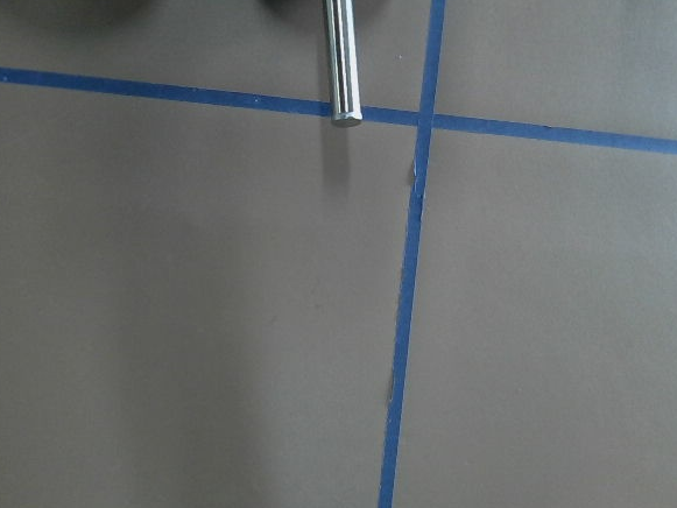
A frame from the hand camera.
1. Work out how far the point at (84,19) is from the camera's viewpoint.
14.2 inches
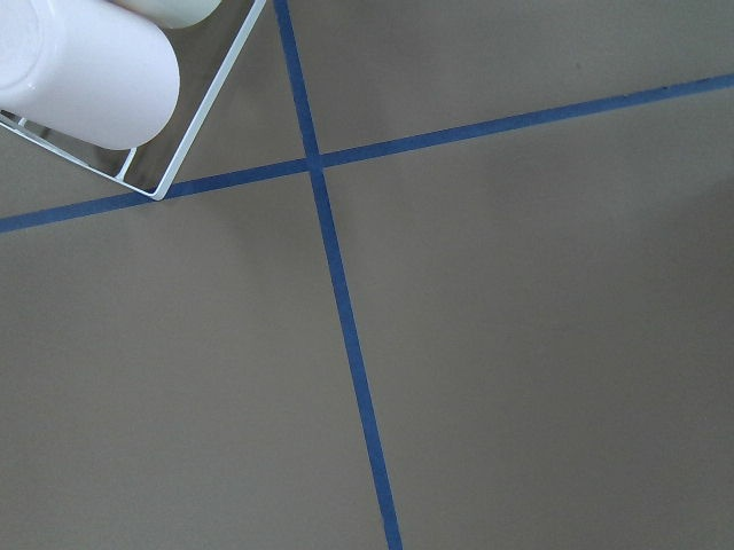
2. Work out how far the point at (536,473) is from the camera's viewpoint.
14.7 inches
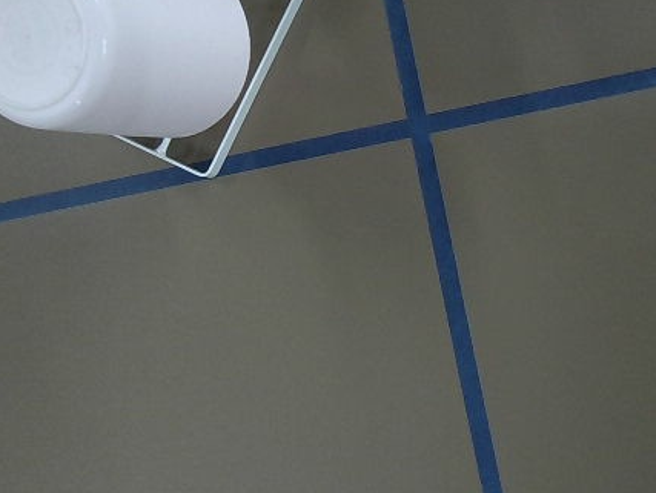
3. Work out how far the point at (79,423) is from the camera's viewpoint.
15.6 inches
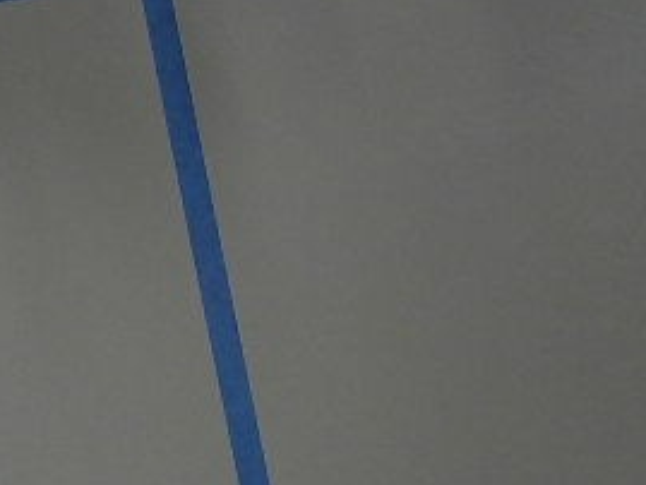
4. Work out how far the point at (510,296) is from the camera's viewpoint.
14.9 inches
